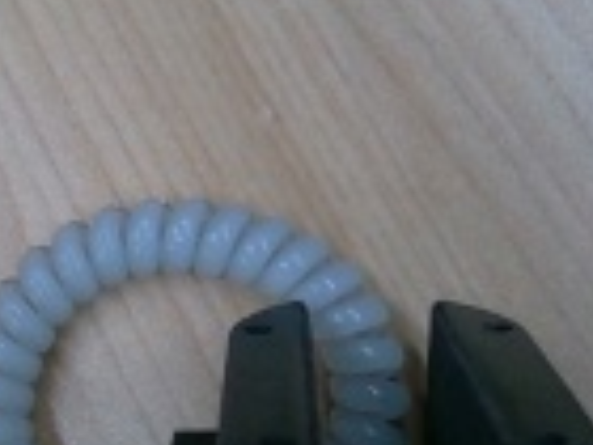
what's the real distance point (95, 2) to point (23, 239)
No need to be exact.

3 cm

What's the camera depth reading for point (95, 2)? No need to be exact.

12 cm

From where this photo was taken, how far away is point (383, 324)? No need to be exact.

10 cm

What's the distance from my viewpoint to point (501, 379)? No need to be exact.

8 cm

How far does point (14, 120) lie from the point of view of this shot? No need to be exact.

12 cm

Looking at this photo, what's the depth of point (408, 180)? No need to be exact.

11 cm

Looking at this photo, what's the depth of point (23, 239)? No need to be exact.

11 cm

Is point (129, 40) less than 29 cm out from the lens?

yes

